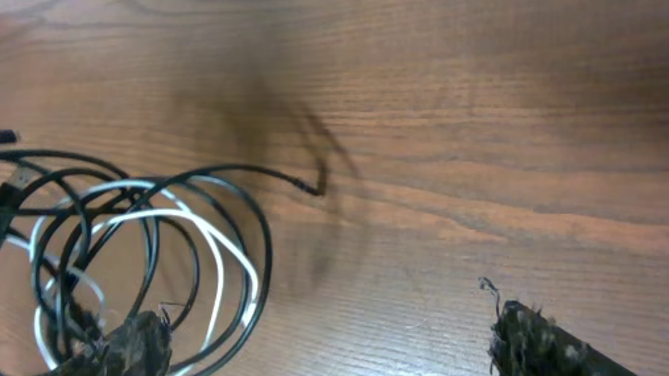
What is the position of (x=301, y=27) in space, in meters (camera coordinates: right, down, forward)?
(-0.029, -0.141, 0.378)

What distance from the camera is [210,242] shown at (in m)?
0.359

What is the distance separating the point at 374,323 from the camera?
0.988 feet

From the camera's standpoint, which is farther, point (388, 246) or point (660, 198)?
point (388, 246)

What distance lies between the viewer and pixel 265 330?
1.107 feet

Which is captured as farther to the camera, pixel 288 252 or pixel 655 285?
pixel 288 252

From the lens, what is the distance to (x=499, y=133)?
289 mm

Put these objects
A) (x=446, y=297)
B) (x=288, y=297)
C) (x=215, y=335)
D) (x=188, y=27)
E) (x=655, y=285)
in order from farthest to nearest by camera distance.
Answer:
(x=188, y=27) > (x=215, y=335) > (x=288, y=297) > (x=446, y=297) > (x=655, y=285)

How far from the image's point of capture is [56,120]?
524 millimetres

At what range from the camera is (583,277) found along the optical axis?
253 millimetres

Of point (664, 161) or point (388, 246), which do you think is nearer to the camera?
point (664, 161)

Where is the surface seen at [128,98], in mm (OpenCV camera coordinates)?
(-229, -100, 467)

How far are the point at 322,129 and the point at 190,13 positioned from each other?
0.719 ft

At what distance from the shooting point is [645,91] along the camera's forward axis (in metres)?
0.257

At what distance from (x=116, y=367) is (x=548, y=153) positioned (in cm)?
26.9

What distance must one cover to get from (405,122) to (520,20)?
0.101 meters

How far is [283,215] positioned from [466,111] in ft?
0.529

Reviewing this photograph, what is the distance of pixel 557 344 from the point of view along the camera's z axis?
0.243 feet

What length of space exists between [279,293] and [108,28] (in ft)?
1.304

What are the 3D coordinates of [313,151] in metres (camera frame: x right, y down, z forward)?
(-0.017, -0.030, 0.349)

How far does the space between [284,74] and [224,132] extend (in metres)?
0.077

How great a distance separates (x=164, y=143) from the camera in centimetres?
42.8

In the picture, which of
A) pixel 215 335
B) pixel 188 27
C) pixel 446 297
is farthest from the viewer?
pixel 188 27
